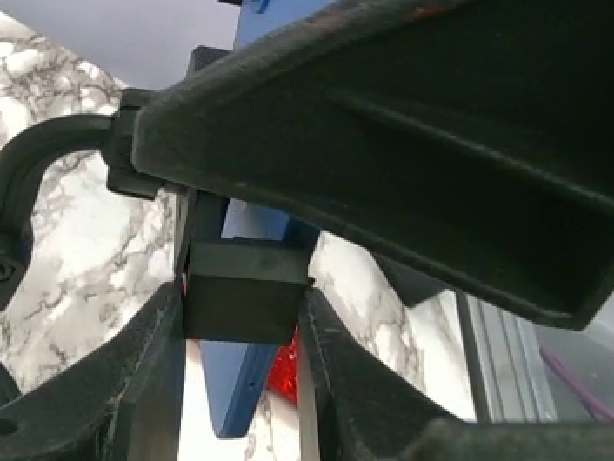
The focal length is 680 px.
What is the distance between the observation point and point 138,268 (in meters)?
0.405

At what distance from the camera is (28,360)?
12.95 inches

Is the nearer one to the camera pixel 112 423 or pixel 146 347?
pixel 112 423

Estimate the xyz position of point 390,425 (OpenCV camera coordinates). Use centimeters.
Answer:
(0.9, 2.2, 7.7)

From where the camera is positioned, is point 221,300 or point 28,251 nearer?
point 221,300

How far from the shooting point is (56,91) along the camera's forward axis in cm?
44.5

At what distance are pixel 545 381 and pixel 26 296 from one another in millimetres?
472

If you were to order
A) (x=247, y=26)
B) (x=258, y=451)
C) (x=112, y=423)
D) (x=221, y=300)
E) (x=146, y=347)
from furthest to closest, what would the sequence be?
(x=258, y=451) > (x=247, y=26) > (x=221, y=300) > (x=146, y=347) > (x=112, y=423)

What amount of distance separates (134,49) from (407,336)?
1.017 feet

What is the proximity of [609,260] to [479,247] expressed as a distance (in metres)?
0.020

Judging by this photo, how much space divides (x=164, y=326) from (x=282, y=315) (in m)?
0.027

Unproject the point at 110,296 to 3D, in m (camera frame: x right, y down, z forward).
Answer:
(-0.112, 0.037, 0.382)

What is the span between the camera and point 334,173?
0.113m

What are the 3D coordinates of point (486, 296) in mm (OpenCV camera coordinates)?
(29, 11, 113)

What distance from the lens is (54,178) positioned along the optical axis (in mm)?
403

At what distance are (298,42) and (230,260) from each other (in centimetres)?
4.8

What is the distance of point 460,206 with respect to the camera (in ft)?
0.375

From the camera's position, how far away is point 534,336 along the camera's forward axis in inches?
26.22

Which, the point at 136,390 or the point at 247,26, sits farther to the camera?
the point at 247,26

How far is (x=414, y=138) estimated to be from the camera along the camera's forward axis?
0.107 m

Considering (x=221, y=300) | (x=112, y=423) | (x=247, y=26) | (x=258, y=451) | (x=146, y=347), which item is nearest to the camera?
(x=112, y=423)

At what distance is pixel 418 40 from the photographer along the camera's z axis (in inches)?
3.83

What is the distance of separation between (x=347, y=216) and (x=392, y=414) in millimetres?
43
